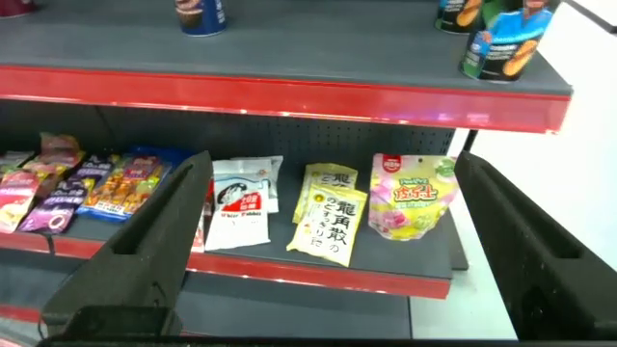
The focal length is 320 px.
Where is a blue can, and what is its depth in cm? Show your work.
Location: (204, 18)
Edge pixels: (178, 18), (225, 18)
Apparent size = 225 - 178 = 47 px
Real size: about 6.3 cm
Distance = focal length * real size / apparent size = 320 * 6.3 / 47 = 42.9 cm
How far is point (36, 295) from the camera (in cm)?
105.4
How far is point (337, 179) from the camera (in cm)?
80.8
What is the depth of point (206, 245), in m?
0.69
